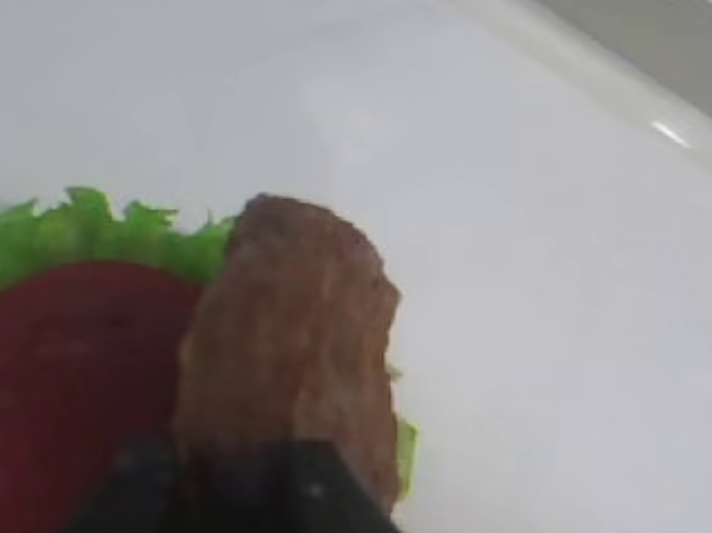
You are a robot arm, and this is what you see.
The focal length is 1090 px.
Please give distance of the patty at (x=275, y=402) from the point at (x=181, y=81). 133 millimetres
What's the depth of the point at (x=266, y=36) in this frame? 240 millimetres
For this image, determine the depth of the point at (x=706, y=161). 261 millimetres
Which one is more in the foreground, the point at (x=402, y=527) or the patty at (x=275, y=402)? the patty at (x=275, y=402)
